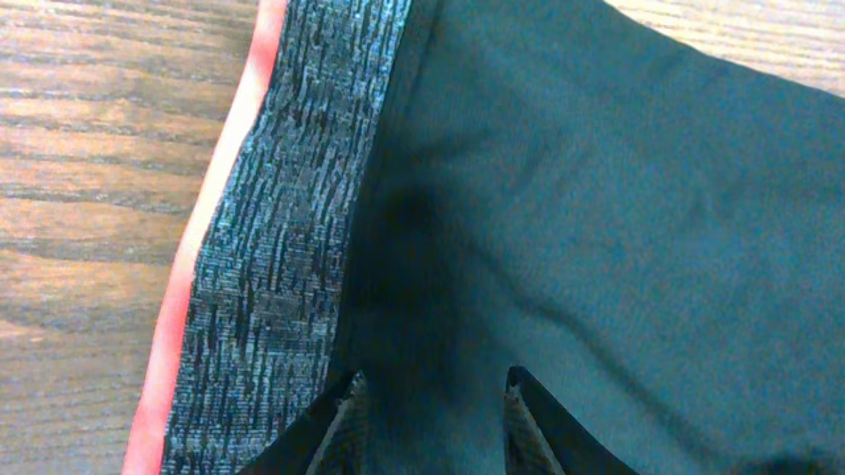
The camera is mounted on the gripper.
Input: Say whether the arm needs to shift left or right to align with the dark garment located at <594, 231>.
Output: right
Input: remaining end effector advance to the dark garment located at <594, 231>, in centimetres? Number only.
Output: 7.9
